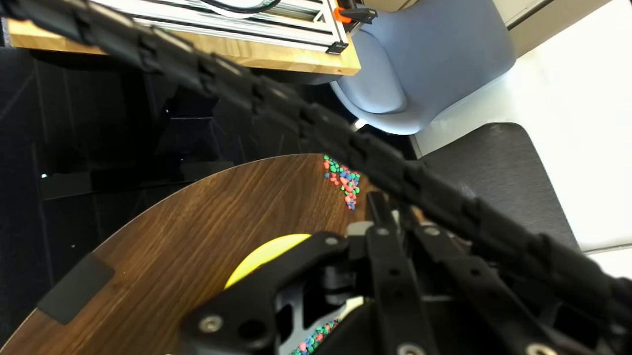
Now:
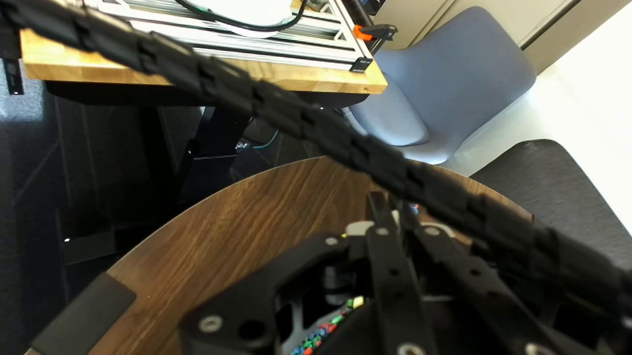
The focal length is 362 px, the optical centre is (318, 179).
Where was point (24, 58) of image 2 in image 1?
[10, 30]
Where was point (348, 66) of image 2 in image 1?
[325, 48]
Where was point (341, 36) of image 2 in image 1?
[321, 18]
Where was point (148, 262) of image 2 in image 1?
[125, 245]
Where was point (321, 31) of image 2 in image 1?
[303, 10]
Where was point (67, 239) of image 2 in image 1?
[44, 175]
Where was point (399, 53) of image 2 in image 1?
[388, 16]
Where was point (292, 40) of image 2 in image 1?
[271, 21]
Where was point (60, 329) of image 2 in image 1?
[57, 294]
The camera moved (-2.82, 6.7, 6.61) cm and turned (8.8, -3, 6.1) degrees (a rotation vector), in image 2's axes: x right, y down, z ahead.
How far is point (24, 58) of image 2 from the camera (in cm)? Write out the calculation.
In image 1: (10, 30)
Lens distortion: small
With the camera's turn undone = (10, 30) rotated by (-8.8, 3, -6.1) degrees = (43, 125)
Shift in y = 125 - 58 = 67 px
Pixels from centre = 125 - 179 = -54 px
Depth = (focal length * move down - pixels from centre * move ahead) / shift = (362 * 6.7 - (-54) * 6.61) / 67 = (2425.4 - (-356.94)) / 67 = 2782.34 / 67 = 41.5 cm
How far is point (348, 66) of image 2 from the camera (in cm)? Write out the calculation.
In image 1: (325, 48)
Lens distortion: small
With the camera's turn undone = (325, 48) rotated by (-8.8, 3, -6.1) degrees = (333, 107)
Shift in y = 107 - 66 = 41 px
Pixels from centre = 107 - 179 = -72 px
Depth = (focal length * move down - pixels from centre * move ahead) / shift = (362 * 6.7 - (-72) * 6.61) / 41 = (2425.4 - (-475.92)) / 41 = 2901.32 / 41 = 70.8 cm
